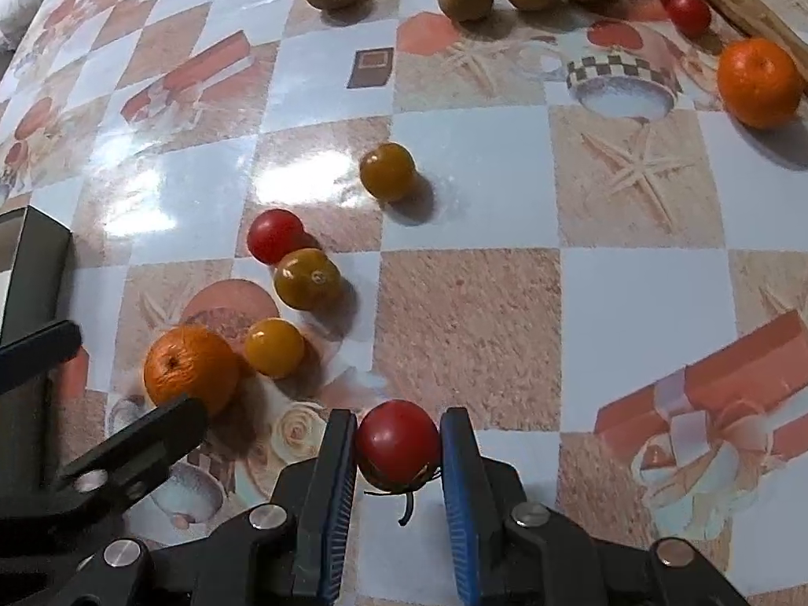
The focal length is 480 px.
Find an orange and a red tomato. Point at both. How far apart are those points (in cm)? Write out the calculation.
Orange: pixel (190, 369), depth ~ 16.1 cm
Red tomato: pixel (397, 443), depth ~ 11.2 cm
Difference in the image plane ~ 7.4 cm
Depth difference = 16.1 - 11.2 = 4.9 cm
Straight-line distance = sqrt(difference in the image plane**2 + depth difference**2) = sqrt(7.4**2 + 4.9**2) = 8.9 cm
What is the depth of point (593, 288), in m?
0.158
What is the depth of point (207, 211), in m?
0.210
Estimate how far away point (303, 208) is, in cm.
19.6
